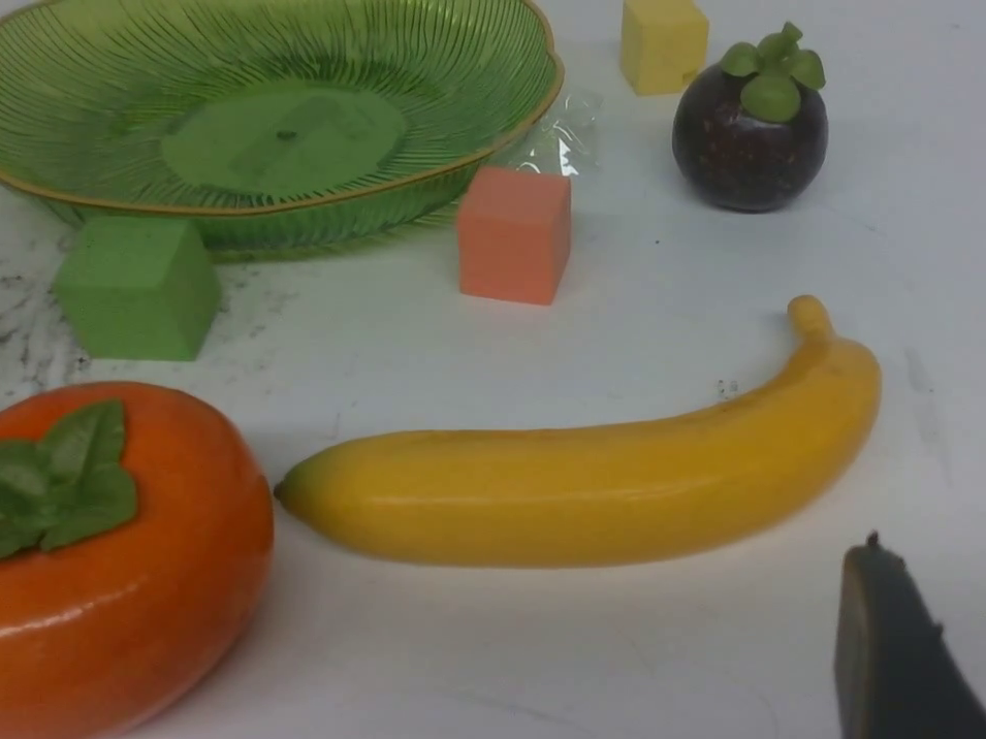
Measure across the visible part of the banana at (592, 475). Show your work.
Physical size ≈ 16.7 cm
Edges: (355, 551), (881, 383)
Size in the image = √((881 - 355)² + (551 - 383)²) = 552 px
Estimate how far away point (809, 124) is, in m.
0.378
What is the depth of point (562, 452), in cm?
26.1
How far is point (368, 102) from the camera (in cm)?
46.4
